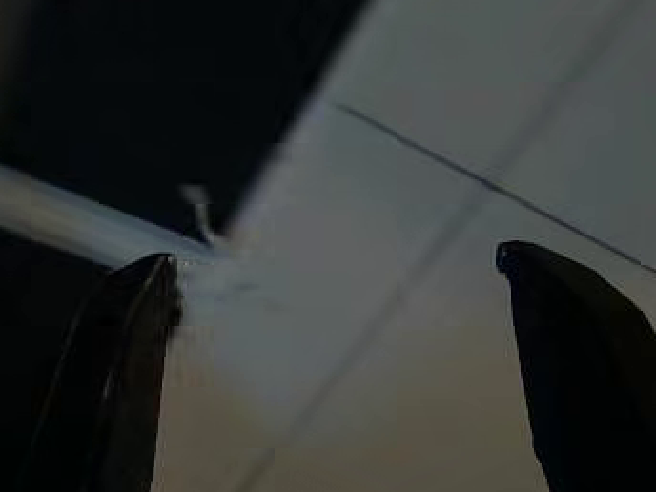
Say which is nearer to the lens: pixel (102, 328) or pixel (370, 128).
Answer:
pixel (102, 328)
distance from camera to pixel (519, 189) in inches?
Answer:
27.3 in
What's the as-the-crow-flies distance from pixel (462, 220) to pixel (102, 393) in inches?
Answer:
25.1 in
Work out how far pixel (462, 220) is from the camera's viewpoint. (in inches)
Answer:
27.5 in
